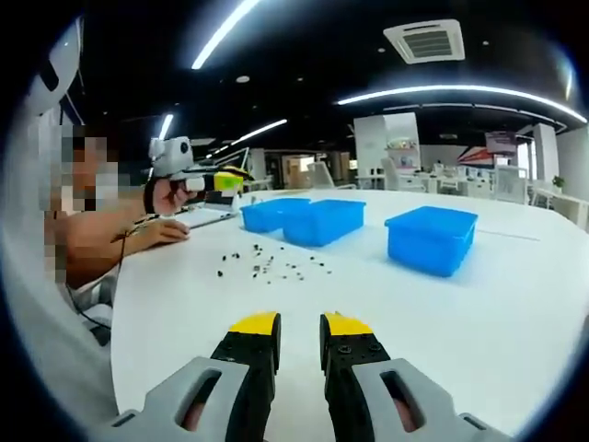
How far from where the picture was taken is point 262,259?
12.14 inches

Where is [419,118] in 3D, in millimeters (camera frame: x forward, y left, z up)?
(3923, -3160, 2769)

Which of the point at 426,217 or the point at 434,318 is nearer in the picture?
the point at 434,318

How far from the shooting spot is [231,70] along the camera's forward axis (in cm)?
220.3

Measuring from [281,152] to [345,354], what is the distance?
194.88 inches

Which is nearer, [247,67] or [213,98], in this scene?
[247,67]

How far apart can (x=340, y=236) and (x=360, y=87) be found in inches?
151.96

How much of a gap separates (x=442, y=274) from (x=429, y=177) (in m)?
3.28

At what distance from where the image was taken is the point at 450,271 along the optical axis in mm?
183

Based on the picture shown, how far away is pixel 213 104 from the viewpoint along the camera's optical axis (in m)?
3.17

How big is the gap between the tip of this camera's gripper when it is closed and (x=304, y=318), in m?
0.06

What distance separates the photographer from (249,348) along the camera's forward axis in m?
0.07

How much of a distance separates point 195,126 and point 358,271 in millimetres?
5074

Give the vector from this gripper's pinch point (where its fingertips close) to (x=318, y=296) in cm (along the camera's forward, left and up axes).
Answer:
(7.3, -0.9, -2.6)

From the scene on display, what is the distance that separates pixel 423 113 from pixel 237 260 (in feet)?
18.70

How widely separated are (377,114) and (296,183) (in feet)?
9.59

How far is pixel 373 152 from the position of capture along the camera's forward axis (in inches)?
178.44

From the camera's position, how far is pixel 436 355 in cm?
9.3

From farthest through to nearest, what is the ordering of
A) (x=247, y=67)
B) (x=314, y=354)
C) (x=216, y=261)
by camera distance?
1. (x=247, y=67)
2. (x=216, y=261)
3. (x=314, y=354)

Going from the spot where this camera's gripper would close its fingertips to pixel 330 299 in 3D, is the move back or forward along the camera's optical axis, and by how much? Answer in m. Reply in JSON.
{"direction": "forward", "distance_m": 0.065}

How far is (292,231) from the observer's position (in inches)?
14.83

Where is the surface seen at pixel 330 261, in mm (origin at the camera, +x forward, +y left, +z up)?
(279, -44, -59)

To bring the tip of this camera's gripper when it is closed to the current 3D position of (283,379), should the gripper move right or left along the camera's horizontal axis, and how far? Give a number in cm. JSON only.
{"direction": "left", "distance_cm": 2.3}

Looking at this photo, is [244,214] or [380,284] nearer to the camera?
[380,284]

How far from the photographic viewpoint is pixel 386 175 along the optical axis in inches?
88.85

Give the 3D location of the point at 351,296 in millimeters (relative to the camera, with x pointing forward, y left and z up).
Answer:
(194, -54, -80)

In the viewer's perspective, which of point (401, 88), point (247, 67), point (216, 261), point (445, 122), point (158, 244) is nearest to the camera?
point (216, 261)
